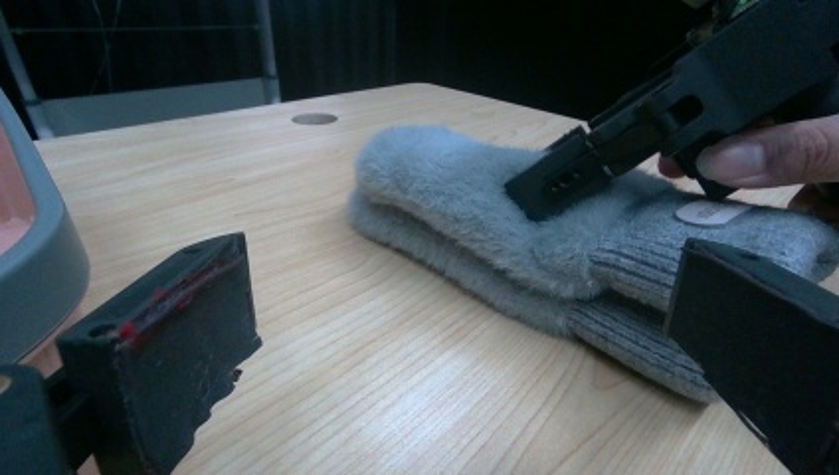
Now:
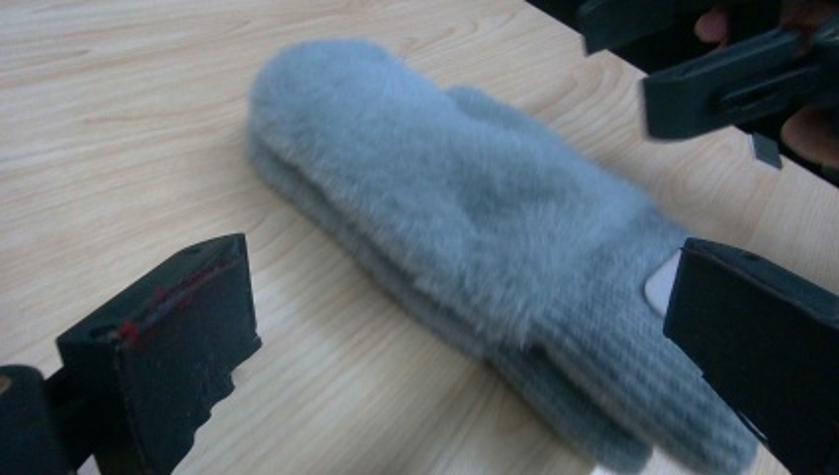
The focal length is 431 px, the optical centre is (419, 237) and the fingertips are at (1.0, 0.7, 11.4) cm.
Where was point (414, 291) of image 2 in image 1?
[495, 276]
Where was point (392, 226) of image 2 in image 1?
[474, 217]
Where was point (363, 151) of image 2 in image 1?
[444, 173]
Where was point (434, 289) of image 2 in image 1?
[510, 263]
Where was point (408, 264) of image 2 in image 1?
[488, 246]
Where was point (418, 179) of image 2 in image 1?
[489, 185]
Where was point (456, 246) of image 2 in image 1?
[526, 230]
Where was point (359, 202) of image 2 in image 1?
[445, 207]
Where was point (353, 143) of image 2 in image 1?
[436, 169]
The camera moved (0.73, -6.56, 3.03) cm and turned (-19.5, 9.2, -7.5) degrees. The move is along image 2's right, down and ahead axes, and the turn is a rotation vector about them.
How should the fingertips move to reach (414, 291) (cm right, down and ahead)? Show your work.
Match in image 1: (495, 276)
Lens distortion: small
Without the rotation = (495, 276) rotated by (19.5, -9.2, 7.5) degrees = (430, 133)
Parallax in y = 133 - 291 = -158 px
Pixels from centre = 133 - 237 = -104 px
Depth = (focal length × move down - pixels from centre × move ahead) / parallax = (431 × (-6.56) - (-104) × 3.03) / (-158) = (-2827.36 - (-315.12)) / (-158) = -2512.24 / (-158) = 15.9 cm
Right of the camera = (x - centre x) × depth / focal length = (414 - 419) × 15.9 / 431 = -0.2 cm
Down from the camera = (y - centre y) × depth / focal length = (291 - 237) × 15.9 / 431 = 2.0 cm
Offset = (right, down, depth) - fingertips = (-0.2, 2.0, 15.9) - (1.0, 0.7, 11.4) = (-1.2, 1.3, 4.5) cm
Between the fingers? no
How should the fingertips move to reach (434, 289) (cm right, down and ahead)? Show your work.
Match in image 1: (510, 263)
Lens distortion: small
Without the rotation = (510, 263) rotated by (19.5, -9.2, 7.5) degrees = (446, 122)
Parallax in y = 122 - 289 = -167 px
Pixels from centre = 122 - 237 = -115 px
Depth = (focal length × move down - pixels from centre × move ahead) / parallax = (431 × (-6.56) - (-115) × 3.03) / (-167) = (-2827.36 - (-348.45)) / (-167) = -2478.91 / (-167) = 14.8 cm
Right of the camera = (x - centre x) × depth / focal length = (434 - 419) × 14.8 / 431 = 0.5 cm
Down from the camera = (y - centre y) × depth / focal length = (289 - 237) × 14.8 / 431 = 1.8 cm
Offset = (right, down, depth) - fingertips = (0.5, 1.8, 14.8) - (1.0, 0.7, 11.4) = (-0.5, 1.1, 3.4) cm
Between the fingers? no
